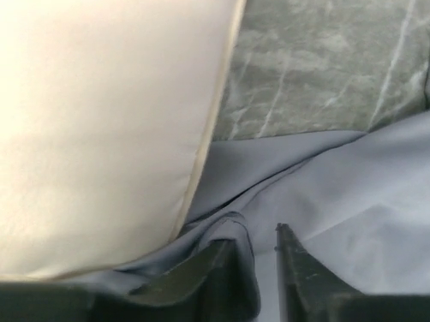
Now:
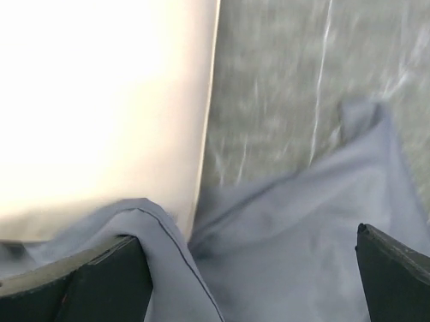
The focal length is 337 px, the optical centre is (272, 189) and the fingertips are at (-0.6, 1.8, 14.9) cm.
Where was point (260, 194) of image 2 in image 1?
[298, 164]
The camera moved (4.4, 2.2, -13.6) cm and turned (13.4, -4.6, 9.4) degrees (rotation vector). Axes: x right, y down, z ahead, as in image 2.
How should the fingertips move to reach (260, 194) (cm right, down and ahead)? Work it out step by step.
Match in image 1: (298, 164)
Lens distortion: small
With the camera's turn undone = (298, 164) rotated by (-13.4, 4.6, -9.4) degrees = (328, 237)
Shift in x = 328 − 260 = 68 px
Pixels from centre = 328 − 272 = 56 px
Depth = (focal length × move right − pixels from centre × move ahead) ÷ shift = (337 × 4.4 − 56 × (-13.6)) ÷ 68 = (1482.8 − (-761.6)) ÷ 68 = 2244.4 ÷ 68 = 33.0 cm
Right of the camera = (x − centre x) × depth ÷ focal length = (260 − 272) × 33.0 ÷ 337 = -1.2 cm
Down from the camera = (y − centre y) × depth ÷ focal length = (194 − 189) × 33.0 ÷ 337 = 0.5 cm
From the fingertips = (right, down, depth) − fingertips = (-1.2, 0.5, 33.0) − (-0.6, 1.8, 14.9) = (-0.6, -1.3, 18.1) cm
If I closed now, would that point be between the fingertips? no
